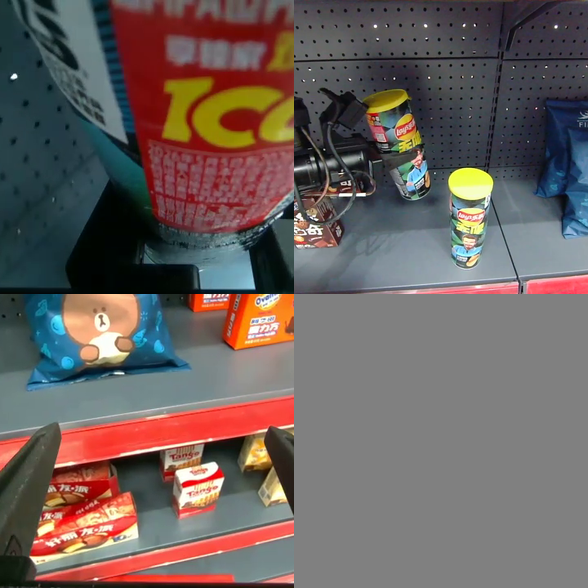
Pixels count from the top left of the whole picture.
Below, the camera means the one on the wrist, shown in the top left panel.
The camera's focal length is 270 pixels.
Camera distance of the surface at column 73, row 172 (centimeters)? A rough figure will do. Number only.

33

Relative to the camera, is the surface at column 5, row 251 nearer than the surface at column 8, row 126? Return a boolean.

false

Distance of the surface at column 2, row 34 from the lens (centimeters)? A rough figure will do. Number only.

20

